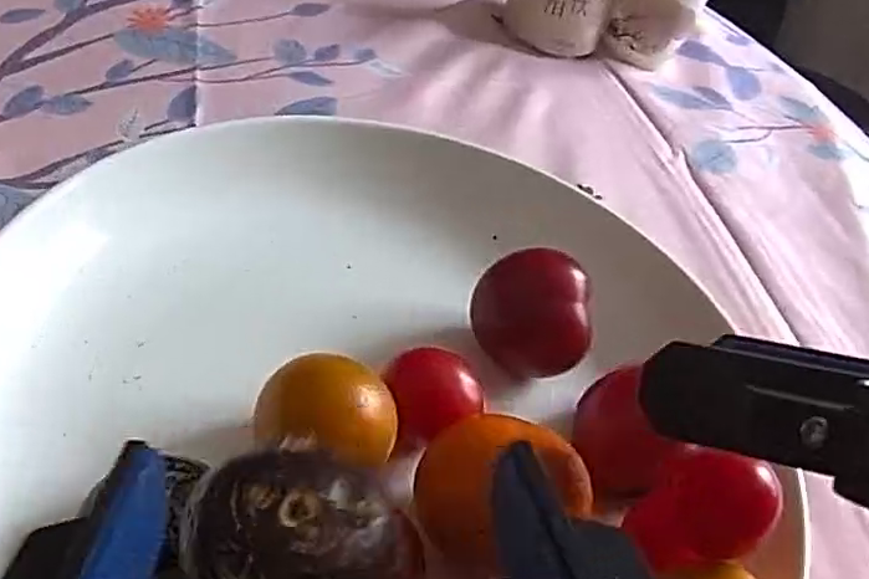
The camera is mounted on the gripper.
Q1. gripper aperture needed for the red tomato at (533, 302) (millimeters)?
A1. Around 37 mm

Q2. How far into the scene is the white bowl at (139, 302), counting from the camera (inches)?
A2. Around 9.5 in

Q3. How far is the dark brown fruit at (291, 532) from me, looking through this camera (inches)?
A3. Around 5.8 in

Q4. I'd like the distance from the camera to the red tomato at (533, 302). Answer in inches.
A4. Around 8.9 in

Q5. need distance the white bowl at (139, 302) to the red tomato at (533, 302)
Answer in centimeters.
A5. Around 12.4 cm

